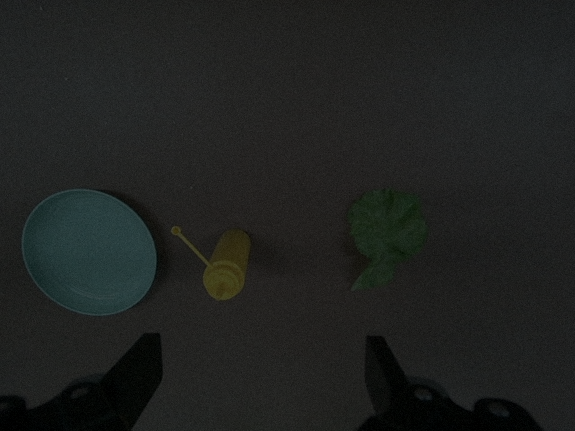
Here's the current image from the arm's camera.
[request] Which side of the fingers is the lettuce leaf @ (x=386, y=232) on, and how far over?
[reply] right 15.8 cm
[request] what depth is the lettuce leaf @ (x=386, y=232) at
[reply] 51.5 cm
